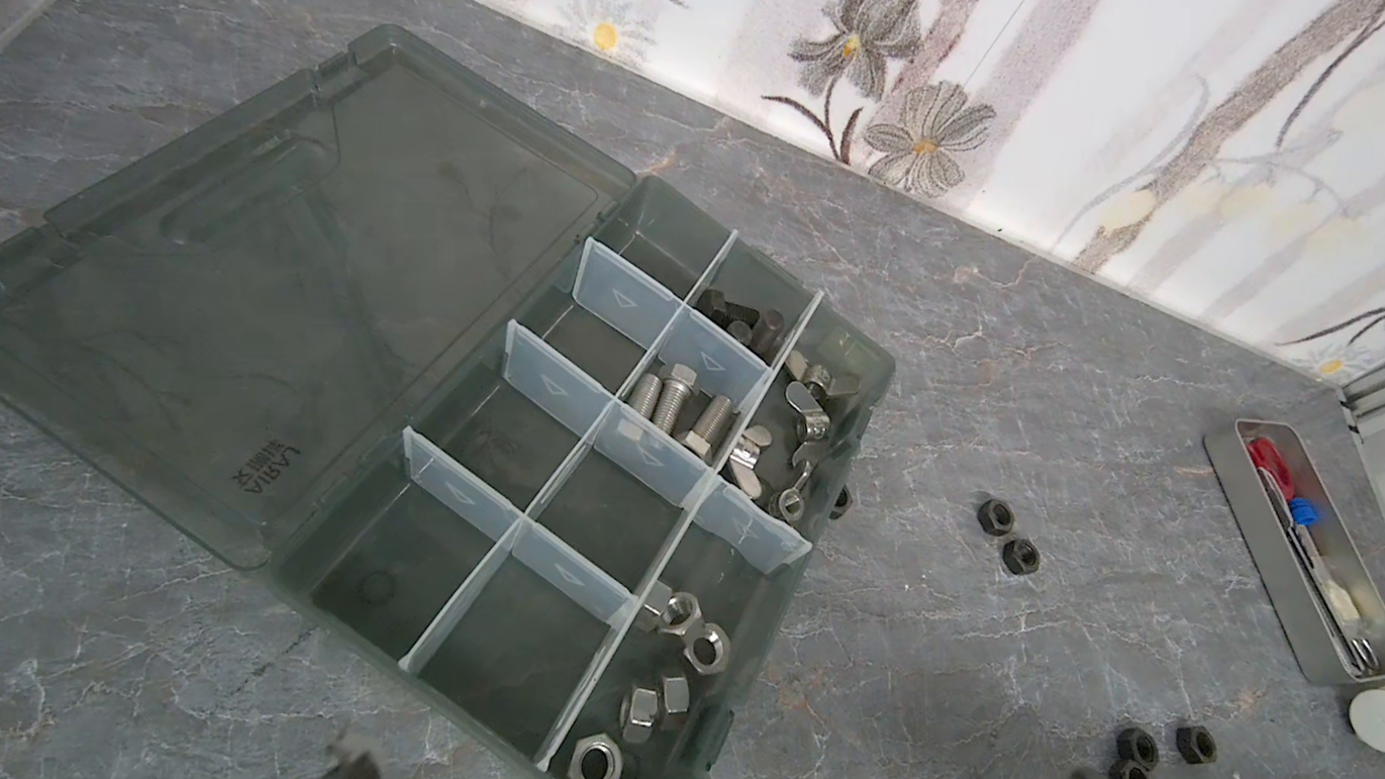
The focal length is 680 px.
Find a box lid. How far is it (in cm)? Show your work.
Position in the image: (251, 288)
Edge pixels: (66, 444), (448, 58)
Span in the image = √((448 − 66)² + (444 − 58)²) = 543 px
True span ≈ 30.7 cm
Distance = focal length × true span / span in the image = 680 × 30.7 / 543 = 38.4 cm
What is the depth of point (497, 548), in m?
0.297
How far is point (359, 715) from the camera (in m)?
0.296
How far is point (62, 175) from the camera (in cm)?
34.9
